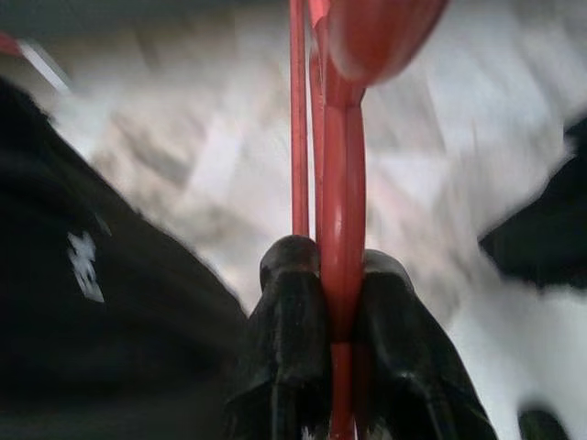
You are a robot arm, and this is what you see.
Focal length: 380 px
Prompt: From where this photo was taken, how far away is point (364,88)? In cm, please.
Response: I'd say 6.9 cm.

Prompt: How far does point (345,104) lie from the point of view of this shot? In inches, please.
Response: Estimated at 2.7 in.

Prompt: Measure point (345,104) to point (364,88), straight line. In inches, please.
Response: Straight line: 0.2 in.

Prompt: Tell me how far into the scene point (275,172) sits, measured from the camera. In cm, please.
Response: Depth: 88.8 cm.

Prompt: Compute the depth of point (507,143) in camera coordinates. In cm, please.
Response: Around 84.8 cm.

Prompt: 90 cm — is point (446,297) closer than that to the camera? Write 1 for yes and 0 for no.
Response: 1

